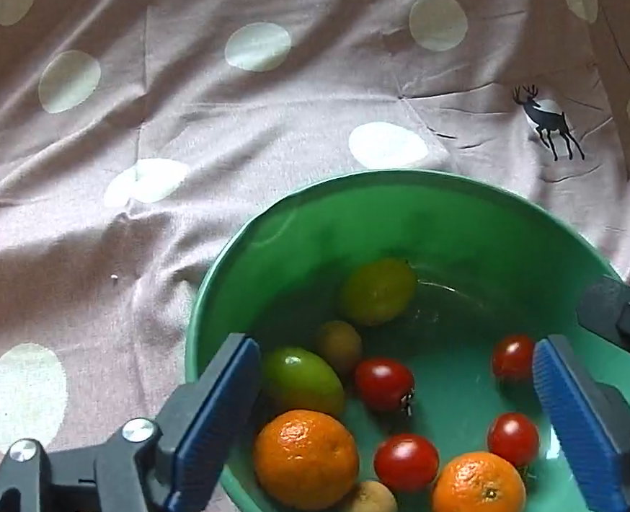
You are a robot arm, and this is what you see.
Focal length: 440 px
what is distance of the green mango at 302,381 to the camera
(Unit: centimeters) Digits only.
19.8
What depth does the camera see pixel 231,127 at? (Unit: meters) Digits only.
0.362
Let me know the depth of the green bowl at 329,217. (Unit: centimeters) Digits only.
22.9
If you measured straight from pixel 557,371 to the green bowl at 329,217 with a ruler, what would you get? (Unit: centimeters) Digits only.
15.2
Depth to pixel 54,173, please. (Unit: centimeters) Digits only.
30.3
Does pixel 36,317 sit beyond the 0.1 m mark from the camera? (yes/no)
Yes
